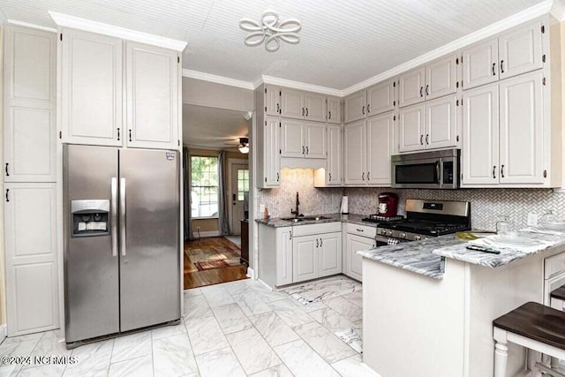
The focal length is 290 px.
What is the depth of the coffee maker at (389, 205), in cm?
384.2
